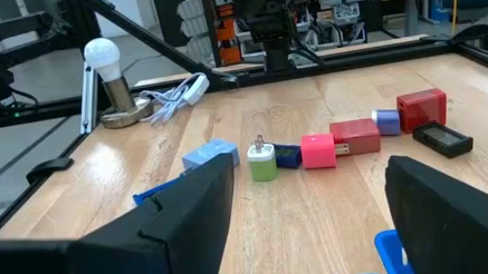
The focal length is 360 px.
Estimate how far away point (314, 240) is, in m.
0.32
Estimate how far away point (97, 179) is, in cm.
48.2
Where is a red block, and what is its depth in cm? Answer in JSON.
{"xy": [421, 105], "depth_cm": 45.3}
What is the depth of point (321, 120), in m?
0.55
